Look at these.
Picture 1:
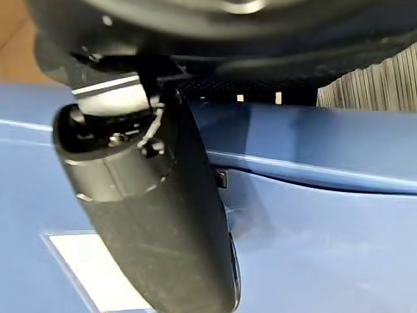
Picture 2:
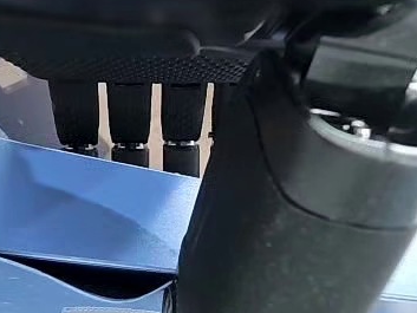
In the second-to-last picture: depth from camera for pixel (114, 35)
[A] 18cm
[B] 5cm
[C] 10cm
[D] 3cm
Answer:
B
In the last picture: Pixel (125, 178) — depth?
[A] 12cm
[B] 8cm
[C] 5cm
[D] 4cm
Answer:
A
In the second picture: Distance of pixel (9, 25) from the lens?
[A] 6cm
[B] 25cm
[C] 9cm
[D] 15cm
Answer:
A
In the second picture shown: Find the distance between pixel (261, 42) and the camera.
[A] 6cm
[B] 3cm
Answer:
A
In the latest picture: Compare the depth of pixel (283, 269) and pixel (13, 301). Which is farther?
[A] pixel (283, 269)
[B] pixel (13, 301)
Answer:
B
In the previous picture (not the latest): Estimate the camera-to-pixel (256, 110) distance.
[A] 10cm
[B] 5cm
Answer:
A
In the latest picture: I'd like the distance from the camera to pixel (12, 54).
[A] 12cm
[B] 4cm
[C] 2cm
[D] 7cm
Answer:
D
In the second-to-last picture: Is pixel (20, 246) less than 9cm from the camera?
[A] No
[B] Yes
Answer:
A
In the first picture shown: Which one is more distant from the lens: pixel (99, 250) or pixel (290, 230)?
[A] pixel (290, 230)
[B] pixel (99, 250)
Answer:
B
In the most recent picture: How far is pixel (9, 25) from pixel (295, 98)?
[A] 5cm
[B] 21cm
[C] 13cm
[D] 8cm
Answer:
A
